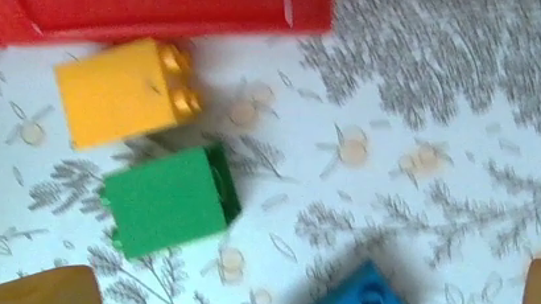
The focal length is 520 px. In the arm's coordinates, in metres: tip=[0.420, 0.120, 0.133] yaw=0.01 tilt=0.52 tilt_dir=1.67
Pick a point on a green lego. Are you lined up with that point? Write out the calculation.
Green lego: pixel (169, 200)
Going straight down, the gripper lands at: (324, 202)
Offset right in the picture: about -0.054 m
Offset up in the picture: about 0.006 m
Picture right, in the arm's axes = (cos(yaw), sin(yaw)) = (cos(0.01), sin(0.01)) = (1.000, 0.010)
Picture up, in the arm's axes = (-sin(yaw), cos(yaw)) = (-0.010, 1.000)
Move = offset right * picture right + offset up * picture up = -0.054 * (1.000, 0.010) + 0.006 * (-0.010, 1.000) = (-0.054, 0.005) m
Goal = tip + move = (0.420, 0.120) + (-0.054, 0.005) = (0.366, 0.125) m
Length of the move = sqrt((-0.054)^2 + 0.005^2) = 0.054 m
Lined up (within 0.02 m)? 0.054 >= 0.02, so no
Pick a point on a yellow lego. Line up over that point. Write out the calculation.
Yellow lego: pixel (124, 90)
Going straight down, the gripper lands at: (324, 202)
Offset right in the picture: about -0.070 m
Offset up in the picture: about 0.045 m
Picture right, in the arm's axes = (cos(yaw), sin(yaw)) = (cos(0.01), sin(0.01)) = (1.000, 0.010)
Picture up, in the arm's axes = (-sin(yaw), cos(yaw)) = (-0.010, 1.000)
Move = offset right * picture right + offset up * picture up = -0.070 * (1.000, 0.010) + 0.045 * (-0.010, 1.000) = (-0.070, 0.044) m
Goal = tip + move = (0.420, 0.120) + (-0.070, 0.044) = (0.350, 0.164) m
Length of the move = sqrt((-0.070)^2 + 0.044^2) = 0.083 m
Lined up before the move (within 0.02 m)? 0.083 >= 0.02, so no
